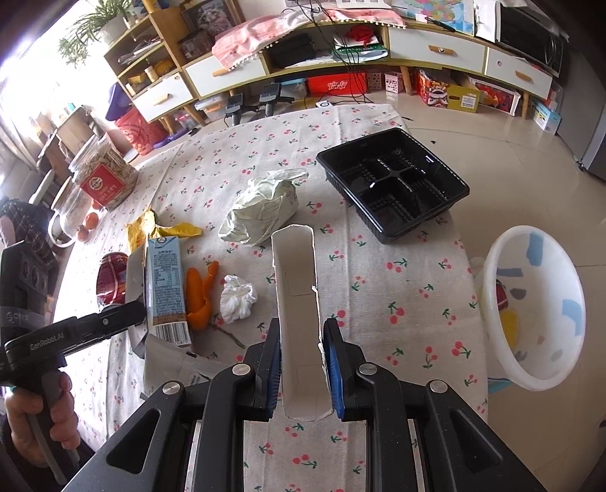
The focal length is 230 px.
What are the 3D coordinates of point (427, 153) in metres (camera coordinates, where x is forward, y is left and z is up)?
(0.200, -0.130, 0.119)

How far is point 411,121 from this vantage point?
73.0 centimetres

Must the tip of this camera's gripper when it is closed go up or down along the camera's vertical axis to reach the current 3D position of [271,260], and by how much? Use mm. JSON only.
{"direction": "up", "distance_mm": 43}

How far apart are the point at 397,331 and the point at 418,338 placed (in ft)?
0.061

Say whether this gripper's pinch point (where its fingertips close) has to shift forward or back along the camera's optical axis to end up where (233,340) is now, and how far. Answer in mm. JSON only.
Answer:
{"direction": "forward", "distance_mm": 64}

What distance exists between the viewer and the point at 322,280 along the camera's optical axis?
19.8cm

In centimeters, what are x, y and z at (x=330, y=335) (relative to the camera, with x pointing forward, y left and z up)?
(9.8, -1.1, -3.0)

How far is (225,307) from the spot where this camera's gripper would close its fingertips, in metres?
0.093

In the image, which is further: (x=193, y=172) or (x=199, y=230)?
(x=193, y=172)

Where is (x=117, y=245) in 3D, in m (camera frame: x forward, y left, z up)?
(0.296, 0.311, 0.036)

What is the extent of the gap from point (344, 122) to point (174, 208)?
27.1cm

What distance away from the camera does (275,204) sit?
0.199 meters

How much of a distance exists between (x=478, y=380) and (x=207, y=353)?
23.9cm

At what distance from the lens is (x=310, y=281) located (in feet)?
0.348

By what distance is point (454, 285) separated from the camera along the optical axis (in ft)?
0.568

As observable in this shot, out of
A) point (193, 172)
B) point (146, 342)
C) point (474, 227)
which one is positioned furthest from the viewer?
point (474, 227)

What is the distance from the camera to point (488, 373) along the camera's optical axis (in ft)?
0.441

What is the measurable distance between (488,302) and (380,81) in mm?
1172

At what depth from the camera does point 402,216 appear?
20.7 cm

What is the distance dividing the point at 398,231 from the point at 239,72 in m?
1.106

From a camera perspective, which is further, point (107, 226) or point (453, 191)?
point (107, 226)

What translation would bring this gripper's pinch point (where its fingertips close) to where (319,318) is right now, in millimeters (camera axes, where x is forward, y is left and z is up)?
(-30, -5, 14)

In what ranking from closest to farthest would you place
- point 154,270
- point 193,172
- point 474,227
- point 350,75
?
point 154,270 → point 193,172 → point 474,227 → point 350,75

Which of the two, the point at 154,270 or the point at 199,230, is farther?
the point at 199,230

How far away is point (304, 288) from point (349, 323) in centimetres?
8.7

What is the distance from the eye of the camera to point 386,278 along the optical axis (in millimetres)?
186

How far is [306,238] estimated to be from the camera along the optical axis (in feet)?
0.373
